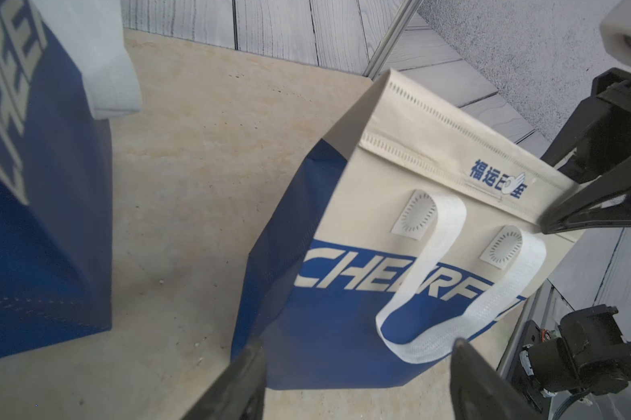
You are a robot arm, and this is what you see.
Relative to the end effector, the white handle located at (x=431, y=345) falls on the right.
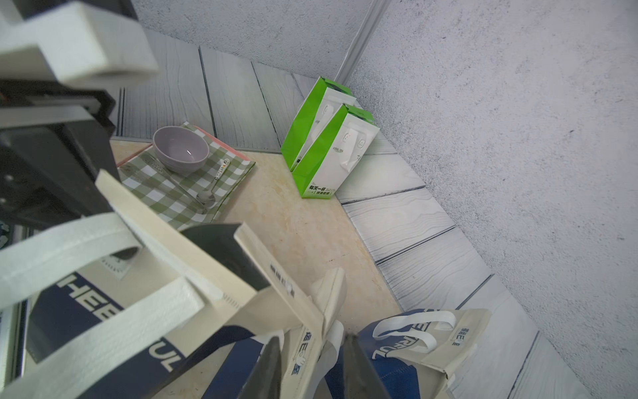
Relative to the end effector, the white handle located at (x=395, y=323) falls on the right.
